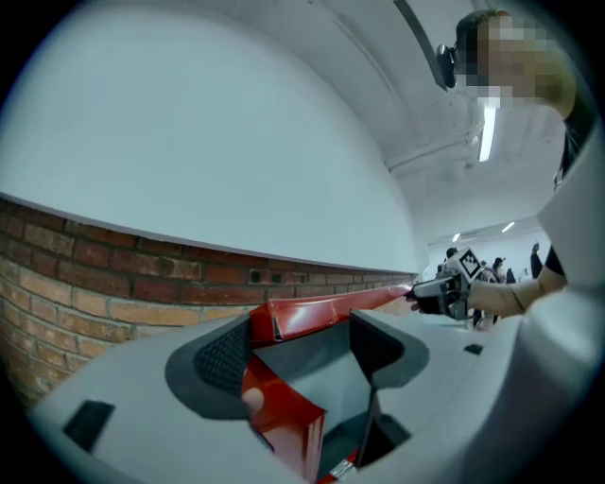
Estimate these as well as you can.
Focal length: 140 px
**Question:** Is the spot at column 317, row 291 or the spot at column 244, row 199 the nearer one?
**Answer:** The spot at column 244, row 199.

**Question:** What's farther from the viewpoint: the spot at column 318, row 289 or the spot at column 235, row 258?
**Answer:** The spot at column 318, row 289.

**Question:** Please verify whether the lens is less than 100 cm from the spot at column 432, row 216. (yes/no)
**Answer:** No.

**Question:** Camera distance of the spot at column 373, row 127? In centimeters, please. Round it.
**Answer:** 139 cm.

